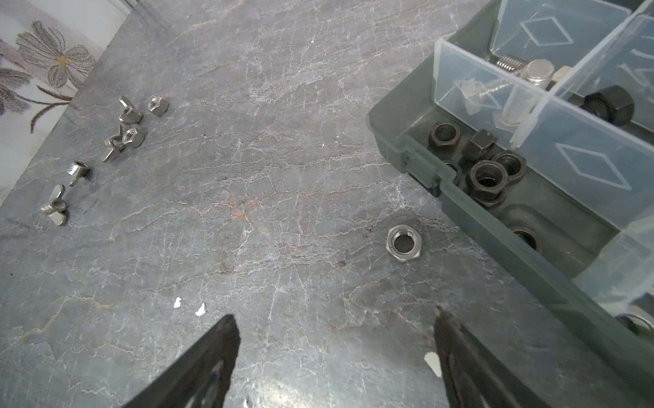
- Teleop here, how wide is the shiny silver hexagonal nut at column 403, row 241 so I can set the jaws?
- 2.3 cm
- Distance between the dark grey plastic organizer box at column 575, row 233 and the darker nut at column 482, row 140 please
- 7.6 cm
